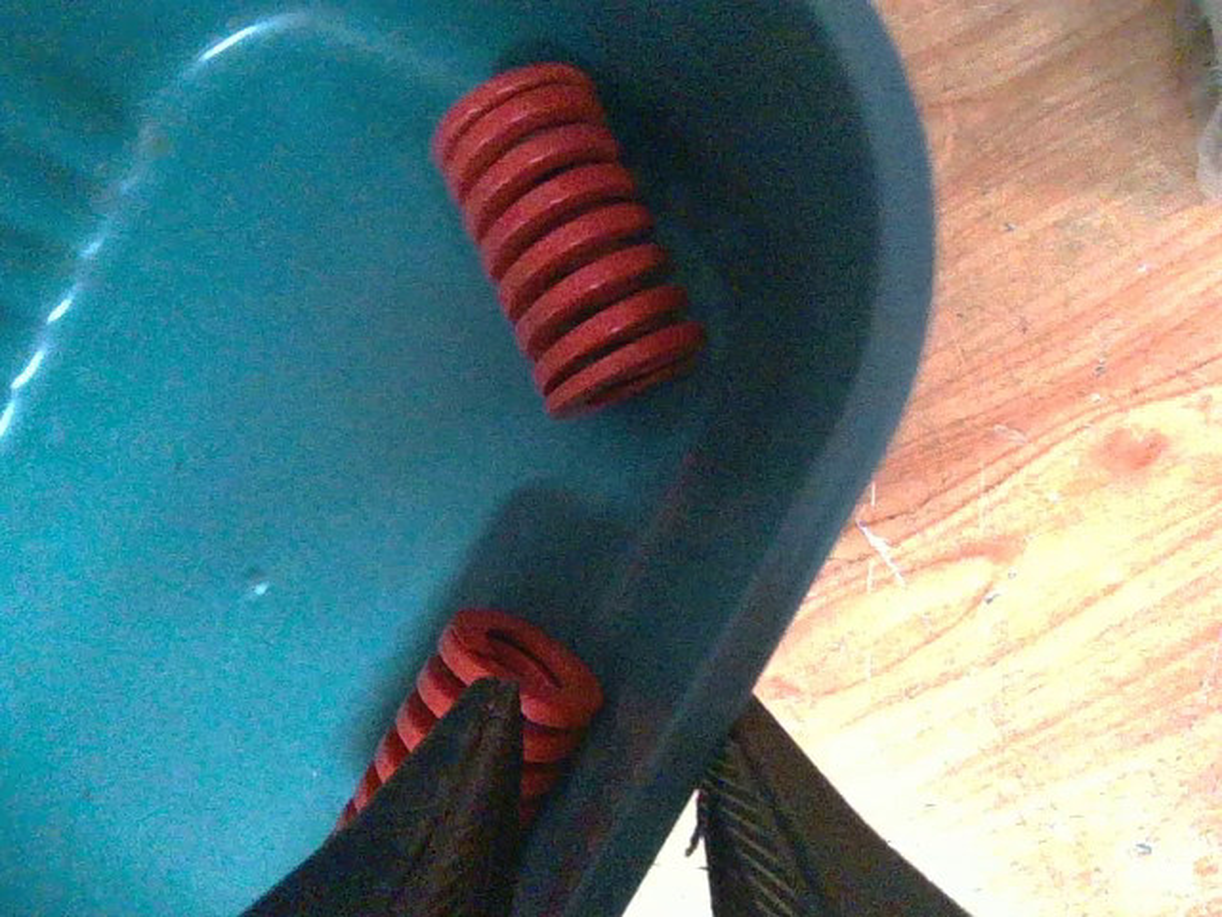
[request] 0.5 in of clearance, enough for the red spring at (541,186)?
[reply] no
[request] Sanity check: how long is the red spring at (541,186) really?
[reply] roughly 2.2 in
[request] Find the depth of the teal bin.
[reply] roughly 5.9 in
